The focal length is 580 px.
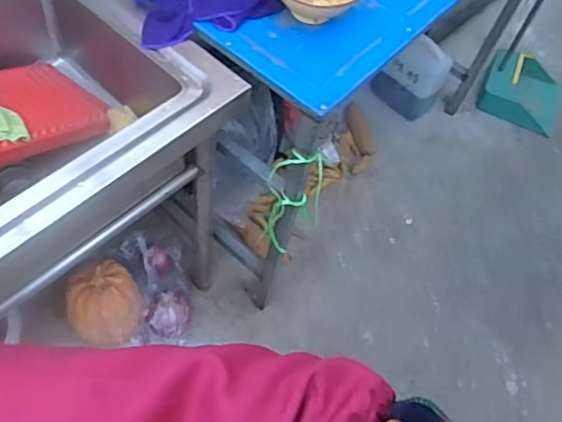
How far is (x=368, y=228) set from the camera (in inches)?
65.40

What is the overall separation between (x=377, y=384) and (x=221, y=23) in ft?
2.380

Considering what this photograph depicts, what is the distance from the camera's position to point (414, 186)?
1742 millimetres

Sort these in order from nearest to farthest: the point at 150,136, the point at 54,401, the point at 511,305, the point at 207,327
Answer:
the point at 54,401 < the point at 150,136 < the point at 207,327 < the point at 511,305

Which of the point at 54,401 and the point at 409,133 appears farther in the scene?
the point at 409,133

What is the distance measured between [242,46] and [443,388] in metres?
0.951

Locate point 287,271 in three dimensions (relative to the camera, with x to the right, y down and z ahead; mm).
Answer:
(10, 153, 1540)

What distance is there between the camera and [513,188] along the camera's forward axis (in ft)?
5.906

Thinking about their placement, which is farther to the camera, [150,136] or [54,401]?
[150,136]

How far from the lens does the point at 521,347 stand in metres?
1.535

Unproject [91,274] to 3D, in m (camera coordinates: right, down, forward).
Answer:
(-0.417, 0.134, 1.243)

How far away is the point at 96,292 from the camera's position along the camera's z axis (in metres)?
1.249

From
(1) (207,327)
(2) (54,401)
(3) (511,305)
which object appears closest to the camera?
(2) (54,401)

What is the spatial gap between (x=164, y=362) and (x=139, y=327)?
110.0 cm

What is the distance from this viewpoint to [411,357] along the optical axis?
4.769 feet

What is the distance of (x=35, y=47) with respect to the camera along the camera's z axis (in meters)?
1.094

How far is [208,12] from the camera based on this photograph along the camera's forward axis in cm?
90.7

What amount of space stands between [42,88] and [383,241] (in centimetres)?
98.6

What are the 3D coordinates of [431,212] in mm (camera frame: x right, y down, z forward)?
(416, -4, 1703)

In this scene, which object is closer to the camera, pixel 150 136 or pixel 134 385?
pixel 134 385

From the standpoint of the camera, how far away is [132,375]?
0.283m

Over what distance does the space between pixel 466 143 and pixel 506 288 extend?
474 millimetres

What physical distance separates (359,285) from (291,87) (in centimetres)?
75.7
